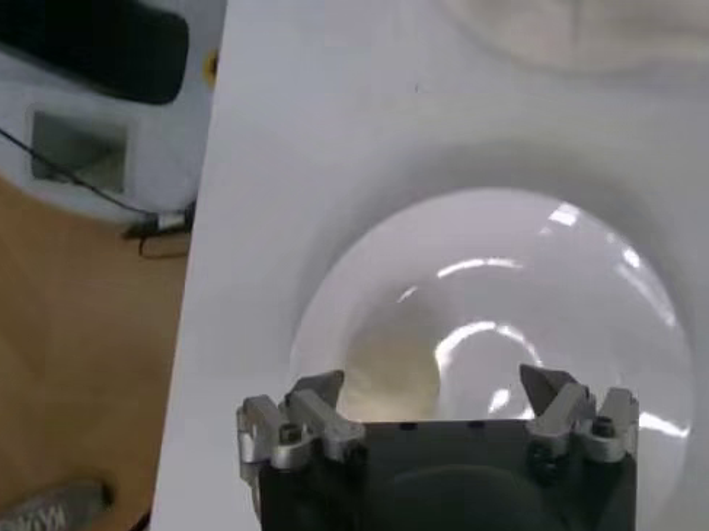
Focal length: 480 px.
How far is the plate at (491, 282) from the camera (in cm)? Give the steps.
Actual span ≈ 30.2 cm
Edges: (336, 264), (691, 398)
Span in the image = √((691 − 336)² + (398 − 264)²) = 379 px
Depth = focal length × actual span / span in the image = 480 × 30.2 / 379 = 38.2 cm
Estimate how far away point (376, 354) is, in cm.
37.3
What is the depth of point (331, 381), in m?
0.204
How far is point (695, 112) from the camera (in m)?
0.404
